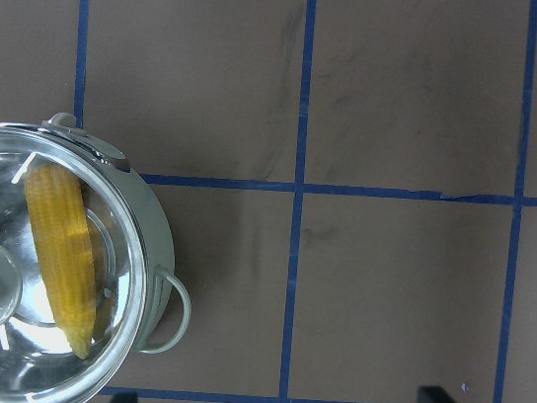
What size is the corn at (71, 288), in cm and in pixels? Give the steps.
Actual size ≈ 17.0 cm
Edges: (47, 164), (85, 358)
Size in pixels = √((85 − 47)² + (358 − 164)²) = 198 px
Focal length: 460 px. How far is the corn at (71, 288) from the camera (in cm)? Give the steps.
Distance = focal length × actual size / size in pixels = 460 × 17.0 / 198 = 39.5 cm
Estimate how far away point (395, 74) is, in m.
0.474
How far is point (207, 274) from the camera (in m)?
0.492
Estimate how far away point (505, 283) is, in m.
0.487
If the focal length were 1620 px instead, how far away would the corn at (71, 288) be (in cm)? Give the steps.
Distance = focal length × actual size / size in pixels = 1620 × 17.0 / 198 = 139.1 cm
